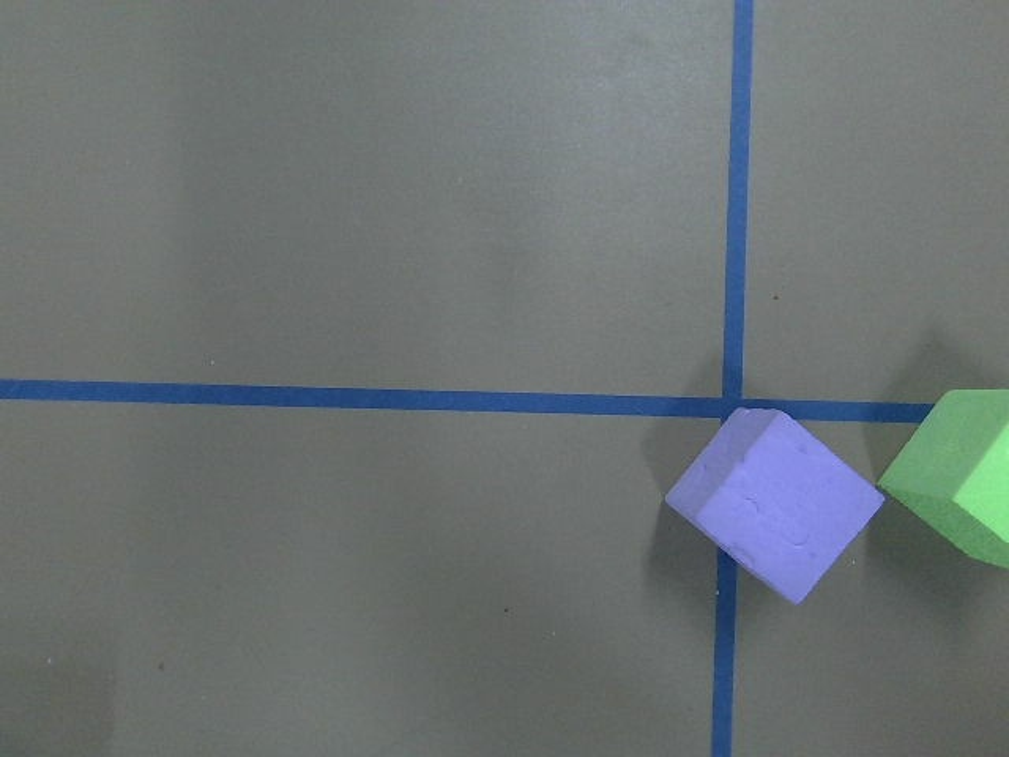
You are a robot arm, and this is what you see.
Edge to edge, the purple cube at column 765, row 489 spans 3.0 inches.
